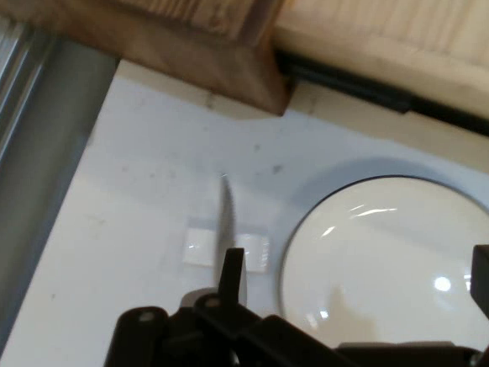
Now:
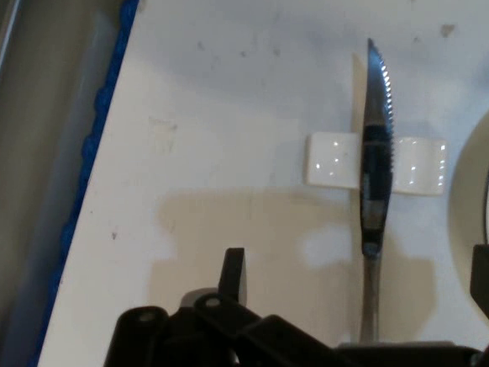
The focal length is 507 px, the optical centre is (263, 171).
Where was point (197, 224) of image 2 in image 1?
[109, 289]
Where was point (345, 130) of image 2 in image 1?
[211, 228]
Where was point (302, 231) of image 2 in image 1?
[179, 295]
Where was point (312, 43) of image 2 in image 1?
[196, 172]
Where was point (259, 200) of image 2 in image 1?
[153, 274]
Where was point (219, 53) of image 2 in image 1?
[137, 175]
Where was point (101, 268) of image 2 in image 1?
[41, 318]
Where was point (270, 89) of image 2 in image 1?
[167, 200]
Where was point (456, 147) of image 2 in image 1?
[279, 242]
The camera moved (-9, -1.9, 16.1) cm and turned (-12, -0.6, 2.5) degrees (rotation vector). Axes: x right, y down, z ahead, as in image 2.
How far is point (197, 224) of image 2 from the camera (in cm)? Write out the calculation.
Match in image 1: (109, 289)
Lens distortion: small
With the camera's turn undone = (109, 289) rotated by (12, 0.6, -2.5) degrees = (122, 187)
Disparity in x = 122 − 197 = -75 px
Pixels from centre = 122 − 263 = -141 px
Depth = (focal length × move right − pixels from centre × move ahead) / disparity = (507 × (-9) − (-141) × 16.1) / (-75) = (-4563 − (-2270.1)) / (-75) = -2292.9 / (-75) = 30.6 cm
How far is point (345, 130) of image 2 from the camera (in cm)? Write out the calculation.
Match in image 1: (211, 228)
Lens distortion: small
With the camera's turn undone = (211, 228) rotated by (12, 0.6, -2.5) degrees = (217, 124)
Disparity in x = 217 − 345 = -128 px
Pixels from centre = 217 − 263 = -46 px
Depth = (focal length × move right − pixels from centre × move ahead) / disparity = (507 × (-9) − (-46) × 16.1) / (-128) = (-4563 − (-740.6)) / (-128) = -3822.4 / (-128) = 29.9 cm
